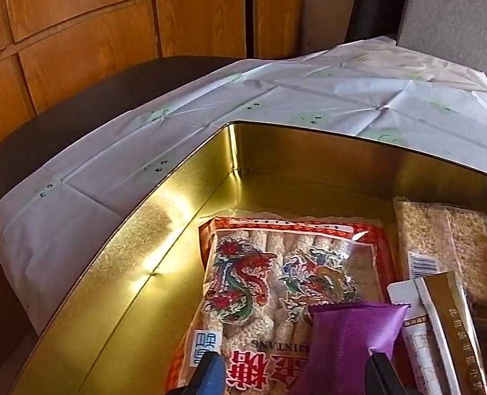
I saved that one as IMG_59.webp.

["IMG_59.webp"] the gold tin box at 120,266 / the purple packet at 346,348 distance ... 6 inches
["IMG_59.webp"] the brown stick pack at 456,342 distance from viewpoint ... 5 inches
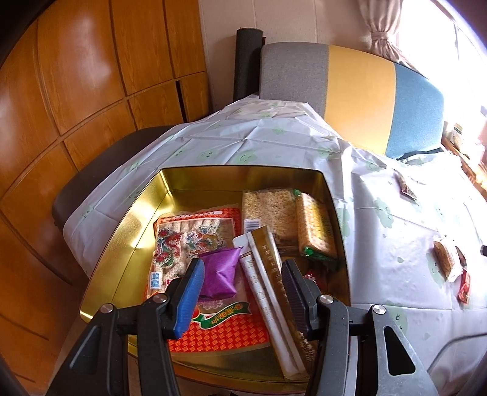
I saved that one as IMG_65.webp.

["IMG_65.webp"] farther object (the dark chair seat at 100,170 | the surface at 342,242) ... The dark chair seat at 100,170
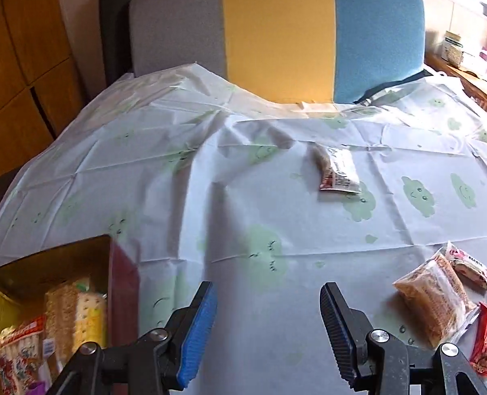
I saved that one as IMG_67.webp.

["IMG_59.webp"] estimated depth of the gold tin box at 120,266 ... 8 inches
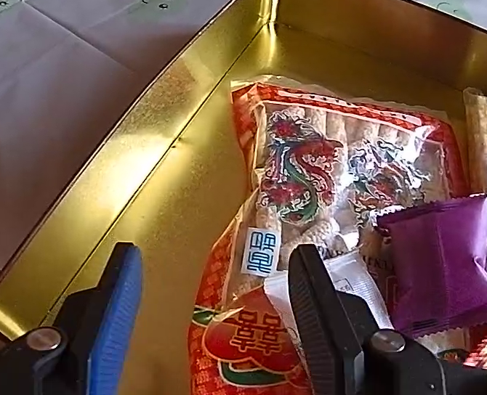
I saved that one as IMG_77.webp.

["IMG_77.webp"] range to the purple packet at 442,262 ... 7 inches
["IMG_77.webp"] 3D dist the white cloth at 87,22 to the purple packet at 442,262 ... 11 inches
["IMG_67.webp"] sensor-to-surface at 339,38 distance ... 27 inches
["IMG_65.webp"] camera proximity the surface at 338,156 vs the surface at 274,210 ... The surface at 274,210
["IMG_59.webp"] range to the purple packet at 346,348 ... 5 inches
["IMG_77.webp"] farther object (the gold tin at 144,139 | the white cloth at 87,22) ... The white cloth
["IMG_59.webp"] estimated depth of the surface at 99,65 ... 29 inches
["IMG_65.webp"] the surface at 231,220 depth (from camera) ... 11 inches
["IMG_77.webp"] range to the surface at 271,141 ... 9 inches
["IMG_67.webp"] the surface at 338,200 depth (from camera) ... 10 inches
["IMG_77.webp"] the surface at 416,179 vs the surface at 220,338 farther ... The surface at 416,179
